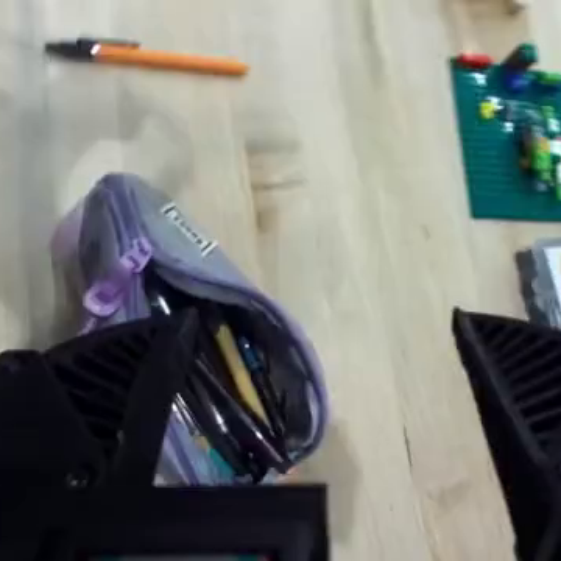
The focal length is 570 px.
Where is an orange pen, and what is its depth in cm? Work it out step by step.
Position in the image: (151, 61)
Edges: (45, 45), (247, 67)
Size in pixels = √((247 − 45)² + (67 − 45)²) = 203 px
Real size ≈ 14.6 cm
Depth = focal length × real size / size in pixels = 570 × 14.6 / 203 = 41.0 cm
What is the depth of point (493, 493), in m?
0.438
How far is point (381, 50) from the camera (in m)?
0.516
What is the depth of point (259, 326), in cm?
36.2
